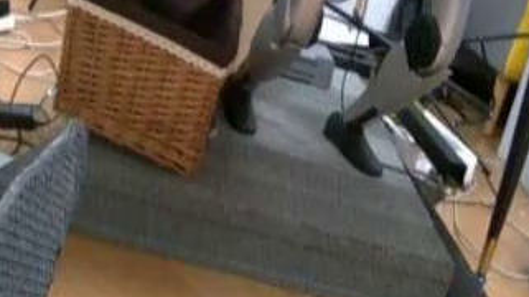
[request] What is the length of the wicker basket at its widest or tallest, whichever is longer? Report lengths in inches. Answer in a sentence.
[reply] From one end to the other, the wicker basket is roughly 11.6 inches.
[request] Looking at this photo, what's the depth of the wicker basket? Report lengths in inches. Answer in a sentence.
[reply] The wicker basket has a depth from the camera of 39.5 inches.
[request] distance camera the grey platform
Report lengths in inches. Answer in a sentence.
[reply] In camera coordinates, the grey platform has a depth of 41.0 inches.
